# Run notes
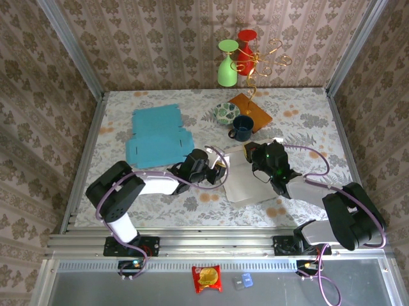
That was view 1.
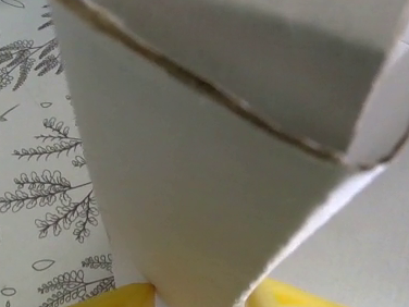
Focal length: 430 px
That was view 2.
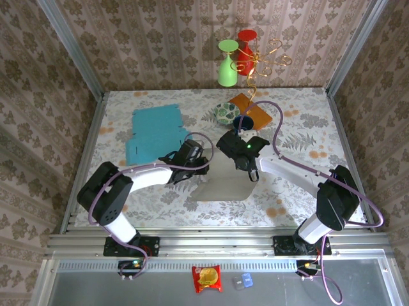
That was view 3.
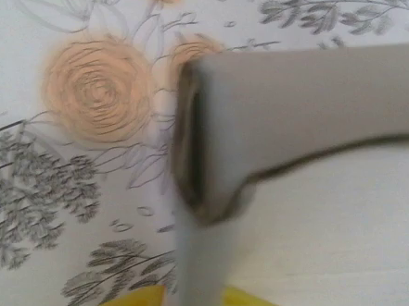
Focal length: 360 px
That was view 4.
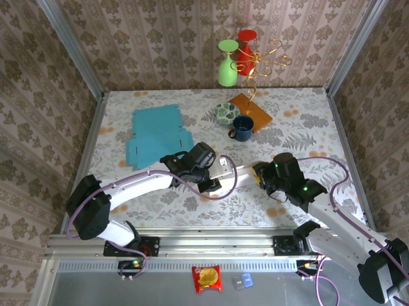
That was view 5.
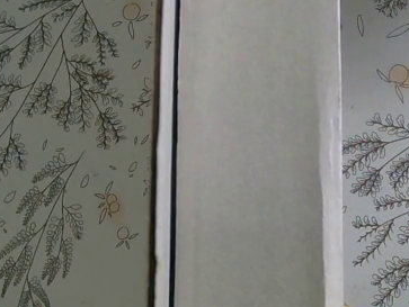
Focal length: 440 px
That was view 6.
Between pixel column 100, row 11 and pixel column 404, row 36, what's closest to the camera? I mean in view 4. Pixel column 100, row 11
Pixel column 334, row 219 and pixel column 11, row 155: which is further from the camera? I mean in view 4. Pixel column 334, row 219
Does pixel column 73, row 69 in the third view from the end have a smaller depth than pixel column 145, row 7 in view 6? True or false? True
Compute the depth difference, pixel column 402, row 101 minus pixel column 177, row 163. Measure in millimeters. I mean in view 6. About 129 mm
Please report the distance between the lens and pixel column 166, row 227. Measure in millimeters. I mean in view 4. About 133 mm
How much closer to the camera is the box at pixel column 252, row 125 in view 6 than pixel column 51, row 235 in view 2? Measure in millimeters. 79 mm
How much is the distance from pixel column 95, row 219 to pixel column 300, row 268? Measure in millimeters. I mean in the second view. About 79 mm
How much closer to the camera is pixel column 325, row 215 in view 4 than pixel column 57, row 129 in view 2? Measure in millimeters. 25 mm
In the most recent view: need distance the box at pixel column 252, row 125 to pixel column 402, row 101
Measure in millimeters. About 154 mm
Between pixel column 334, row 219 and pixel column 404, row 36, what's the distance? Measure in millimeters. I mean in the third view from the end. About 130 mm
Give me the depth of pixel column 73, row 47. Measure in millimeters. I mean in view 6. About 225 mm
